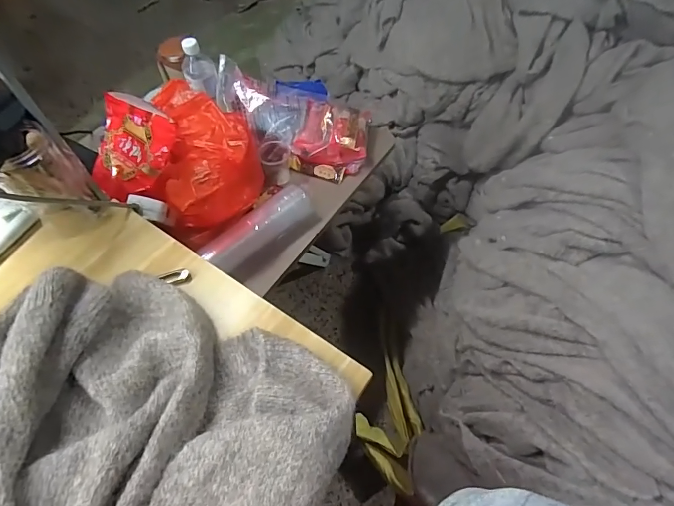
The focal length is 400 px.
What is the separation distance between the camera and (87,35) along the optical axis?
213.2 cm

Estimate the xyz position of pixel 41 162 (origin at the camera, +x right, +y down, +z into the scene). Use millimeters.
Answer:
(-382, -117, 514)

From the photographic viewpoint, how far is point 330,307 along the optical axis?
4.252 feet

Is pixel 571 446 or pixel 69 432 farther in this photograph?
pixel 571 446

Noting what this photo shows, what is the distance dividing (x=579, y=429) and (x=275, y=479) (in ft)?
1.938

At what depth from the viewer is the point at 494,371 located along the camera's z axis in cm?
81.3

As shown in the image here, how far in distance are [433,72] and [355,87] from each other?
1.300 feet

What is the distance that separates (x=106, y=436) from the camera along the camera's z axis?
15.11 inches

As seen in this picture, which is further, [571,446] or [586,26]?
[586,26]

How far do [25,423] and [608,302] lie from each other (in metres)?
0.827

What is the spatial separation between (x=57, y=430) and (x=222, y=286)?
23.1cm

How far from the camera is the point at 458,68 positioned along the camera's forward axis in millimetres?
1184

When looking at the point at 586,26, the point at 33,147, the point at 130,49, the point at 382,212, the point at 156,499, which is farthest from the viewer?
the point at 130,49

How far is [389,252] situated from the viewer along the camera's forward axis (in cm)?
126.9

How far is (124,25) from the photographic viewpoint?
2.164 m

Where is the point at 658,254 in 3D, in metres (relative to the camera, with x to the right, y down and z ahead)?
(0.546, 0.003, 0.677)

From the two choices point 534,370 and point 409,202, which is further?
point 409,202

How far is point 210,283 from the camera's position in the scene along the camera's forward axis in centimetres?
54.2

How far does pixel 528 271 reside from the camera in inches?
31.14

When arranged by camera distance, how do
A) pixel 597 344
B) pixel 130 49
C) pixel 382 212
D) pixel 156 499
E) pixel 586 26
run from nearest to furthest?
pixel 156 499 → pixel 597 344 → pixel 586 26 → pixel 382 212 → pixel 130 49

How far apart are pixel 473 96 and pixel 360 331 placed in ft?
2.510

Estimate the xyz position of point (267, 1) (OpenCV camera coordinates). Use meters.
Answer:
(-0.387, -1.399, 2.220)

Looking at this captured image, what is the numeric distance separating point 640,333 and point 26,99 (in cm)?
95.1
